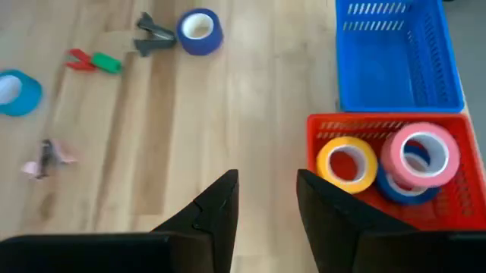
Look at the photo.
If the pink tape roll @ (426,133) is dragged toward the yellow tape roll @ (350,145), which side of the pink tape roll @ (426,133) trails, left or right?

right

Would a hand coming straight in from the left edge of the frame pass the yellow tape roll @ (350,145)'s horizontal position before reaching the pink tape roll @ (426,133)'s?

yes

